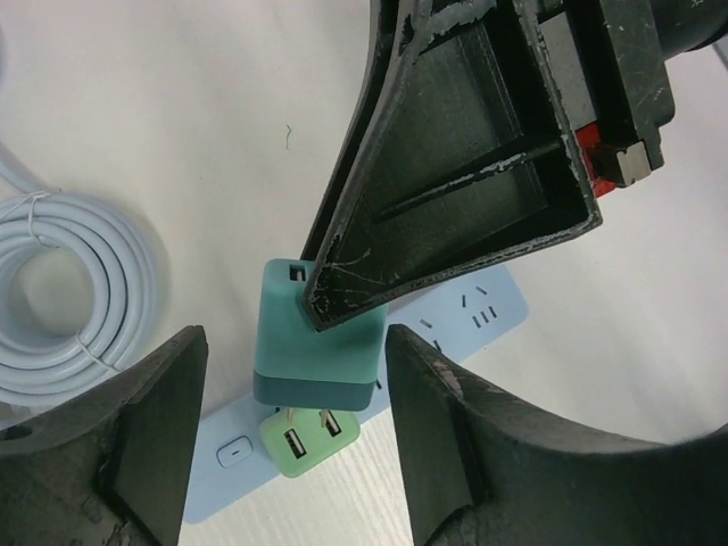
[request] Which of the pale blue power strip at (463, 313) or the teal plug at (316, 366) could the wrist camera touch with a longer straight move?
[reply] the pale blue power strip
[request] If a tool sweeps the pale blue power strip at (463, 313) rightward in the camera image, does the pale blue power strip at (463, 313) get closer to the teal plug at (316, 366)?
[reply] no
[request] If I want a cropped picture showing the pale blue power strip at (463, 313) without the teal plug at (316, 366), should I cut from the right or left side?
[reply] left
